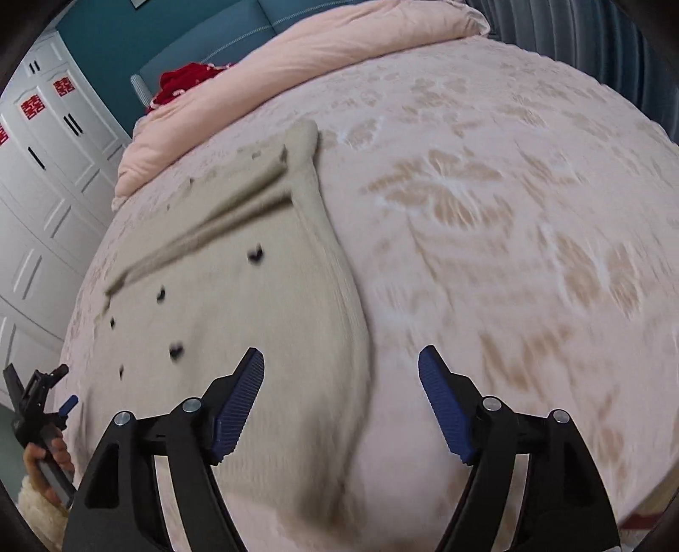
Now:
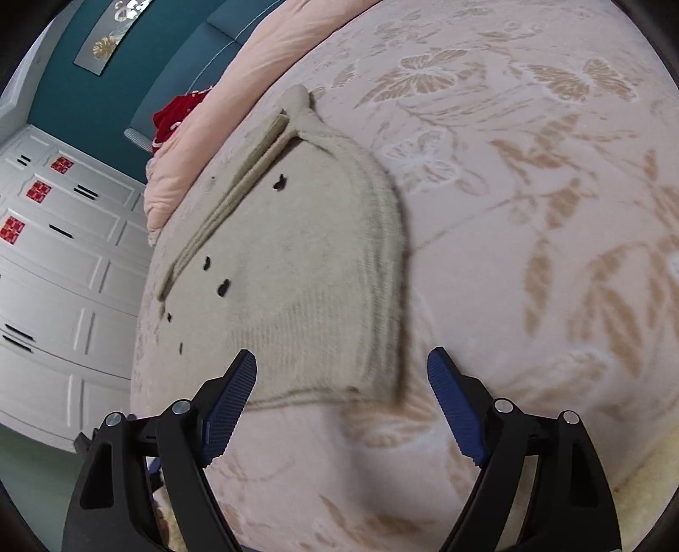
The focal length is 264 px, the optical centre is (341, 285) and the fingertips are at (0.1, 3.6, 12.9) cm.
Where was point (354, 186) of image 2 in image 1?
[332, 320]
